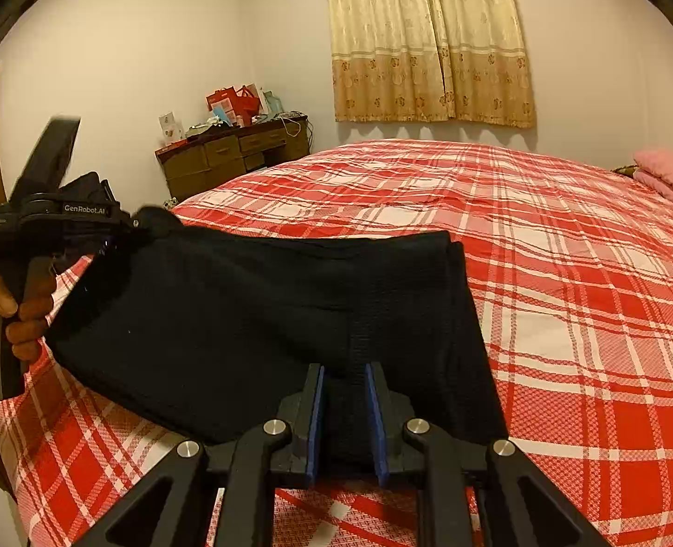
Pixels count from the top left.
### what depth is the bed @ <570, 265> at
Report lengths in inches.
8.2 inches

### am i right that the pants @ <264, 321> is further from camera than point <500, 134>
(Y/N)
N

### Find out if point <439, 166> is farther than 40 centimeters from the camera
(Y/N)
Y

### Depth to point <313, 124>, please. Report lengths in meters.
2.306 meters

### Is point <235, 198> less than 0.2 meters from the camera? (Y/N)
N

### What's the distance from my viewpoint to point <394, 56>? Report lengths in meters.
1.645 meters

